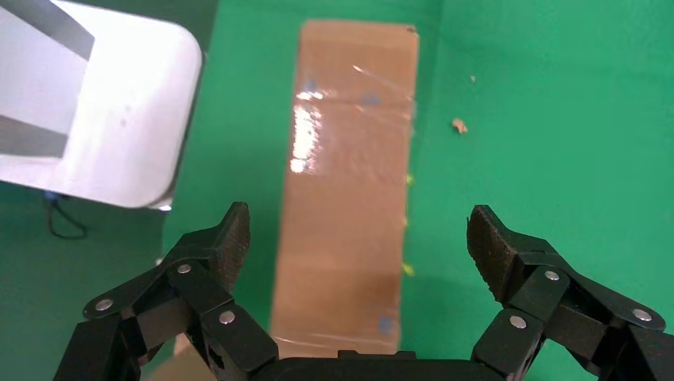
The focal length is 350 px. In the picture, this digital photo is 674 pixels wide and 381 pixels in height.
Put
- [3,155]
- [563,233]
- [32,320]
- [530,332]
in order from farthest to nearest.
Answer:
[32,320], [3,155], [563,233], [530,332]

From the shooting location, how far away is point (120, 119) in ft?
2.563

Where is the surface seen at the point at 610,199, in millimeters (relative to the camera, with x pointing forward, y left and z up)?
(345, -272, -5)

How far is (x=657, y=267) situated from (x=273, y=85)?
43.6 centimetres

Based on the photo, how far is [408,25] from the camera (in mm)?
381

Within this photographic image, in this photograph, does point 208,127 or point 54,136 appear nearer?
point 208,127

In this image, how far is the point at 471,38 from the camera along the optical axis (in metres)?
0.371

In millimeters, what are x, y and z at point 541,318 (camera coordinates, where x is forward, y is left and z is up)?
(84, -49, -30)

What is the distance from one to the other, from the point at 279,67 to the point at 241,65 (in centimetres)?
4.5

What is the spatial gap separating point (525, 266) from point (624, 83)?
36.4 cm

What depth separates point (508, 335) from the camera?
0.259 feet

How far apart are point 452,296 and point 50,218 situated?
1.196 m

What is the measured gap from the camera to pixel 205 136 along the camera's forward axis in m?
0.395

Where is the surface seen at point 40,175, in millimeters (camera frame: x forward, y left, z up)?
(783, 683, 42)

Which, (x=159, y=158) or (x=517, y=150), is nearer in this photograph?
(x=517, y=150)

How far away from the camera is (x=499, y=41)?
1.207 ft

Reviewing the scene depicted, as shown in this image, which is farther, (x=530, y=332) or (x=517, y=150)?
(x=517, y=150)

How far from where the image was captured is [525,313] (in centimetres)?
8.5

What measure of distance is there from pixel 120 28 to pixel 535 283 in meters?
0.993

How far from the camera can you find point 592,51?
35.7 cm

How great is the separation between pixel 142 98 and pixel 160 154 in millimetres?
141

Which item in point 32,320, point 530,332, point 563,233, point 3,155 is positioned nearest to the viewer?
point 530,332

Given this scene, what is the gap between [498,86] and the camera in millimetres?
365
